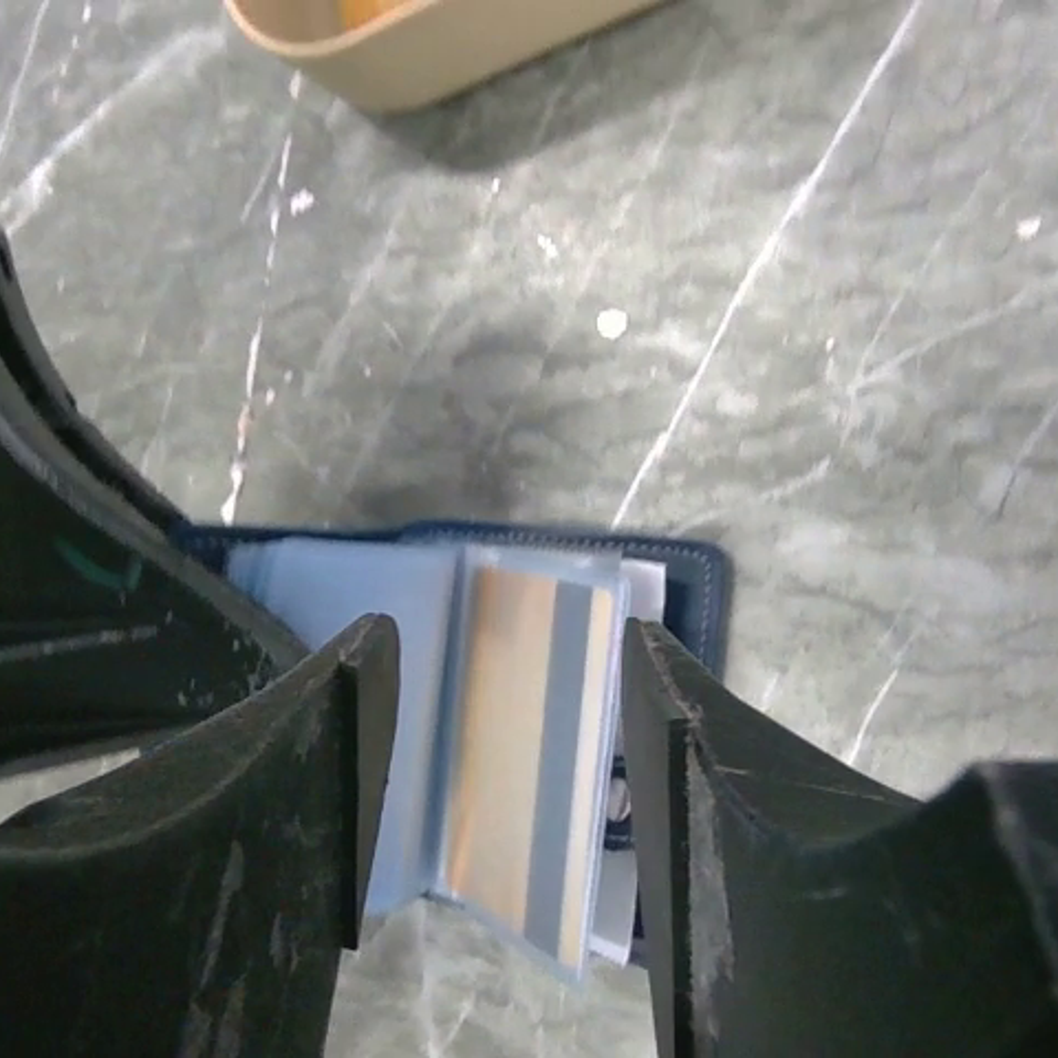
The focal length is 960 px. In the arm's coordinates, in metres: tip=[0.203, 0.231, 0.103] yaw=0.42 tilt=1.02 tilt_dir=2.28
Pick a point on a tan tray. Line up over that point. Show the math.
Tan tray: at (433, 45)
Going straight down, the gripper lands at: (687, 629)
Error right in the image: about -0.053 m
Error up in the image: about 0.148 m
Image right, in the arm's axes = (cos(yaw), sin(yaw)) = (cos(0.42), sin(0.42)) = (0.913, 0.408)
Image up, in the arm's axes = (-sin(yaw), cos(yaw)) = (-0.408, 0.913)
Move = error right * image right + error up * image up = -0.053 * (0.913, 0.408) + 0.148 * (-0.408, 0.913) = (-0.109, 0.113) m
New position = tip + move = (0.203, 0.231) + (-0.109, 0.113) = (0.094, 0.344) m
Length of the move = sqrt((-0.109)^2 + 0.113^2) = 0.157 m
Lined up before the move (within 0.02 m)? 0.157 >= 0.02, so no
